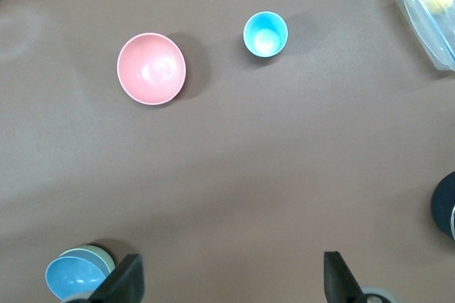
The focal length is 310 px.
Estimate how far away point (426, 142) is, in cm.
61.3
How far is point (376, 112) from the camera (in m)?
0.612
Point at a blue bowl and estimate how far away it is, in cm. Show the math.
Location: (266, 32)
Endpoints: (255, 53), (275, 13)
Size in pixels = √((275 − 255)² + (53 − 13)²) = 45 px
Physical size ≈ 8.5 cm
Distance = focal length × physical size / size in pixels = 310 × 8.5 / 45 = 58.6 cm
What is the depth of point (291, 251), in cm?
67.2
